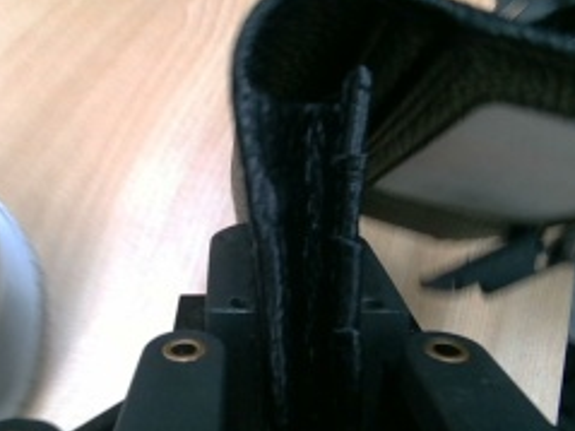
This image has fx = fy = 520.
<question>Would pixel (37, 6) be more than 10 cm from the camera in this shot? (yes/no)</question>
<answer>yes</answer>
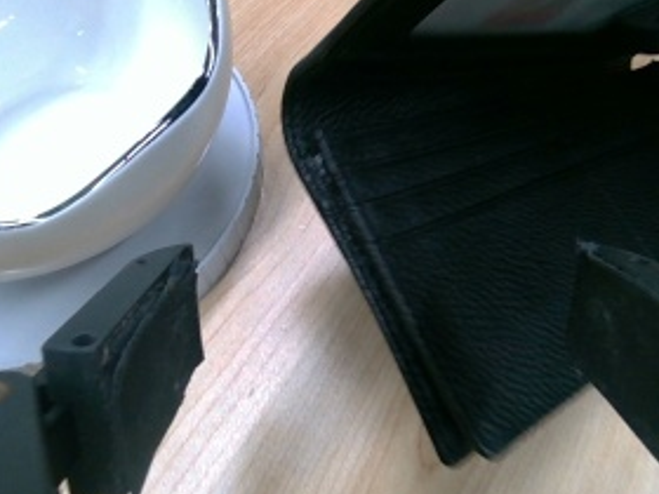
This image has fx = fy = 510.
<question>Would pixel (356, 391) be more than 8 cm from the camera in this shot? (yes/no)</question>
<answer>yes</answer>
